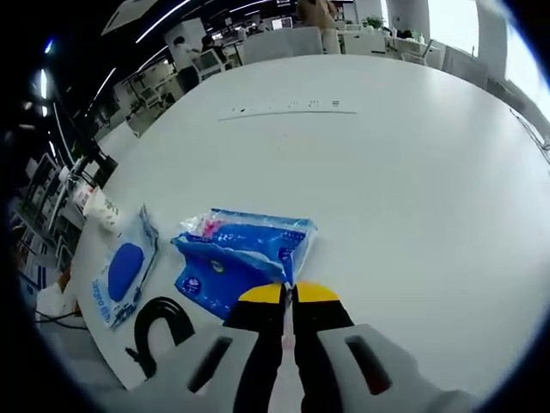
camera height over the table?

Approx. 16 centimeters.

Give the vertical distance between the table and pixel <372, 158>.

Approx. 0 centimeters.

